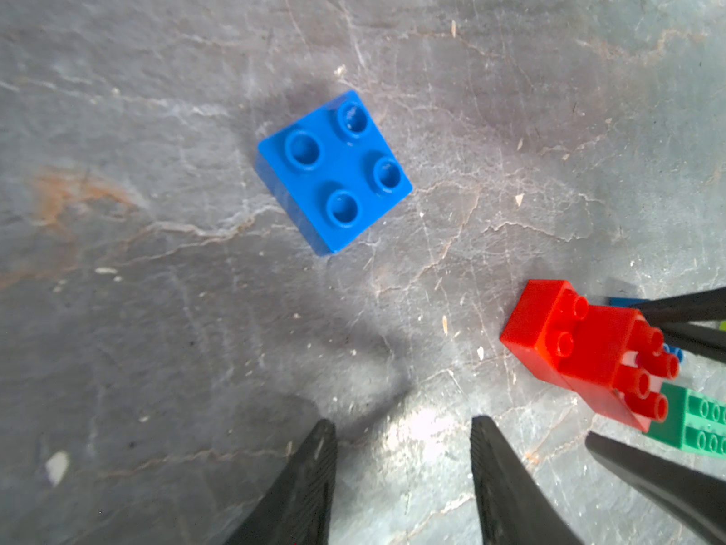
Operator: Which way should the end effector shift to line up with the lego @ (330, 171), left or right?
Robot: left
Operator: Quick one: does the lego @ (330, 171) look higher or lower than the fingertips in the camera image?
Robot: higher
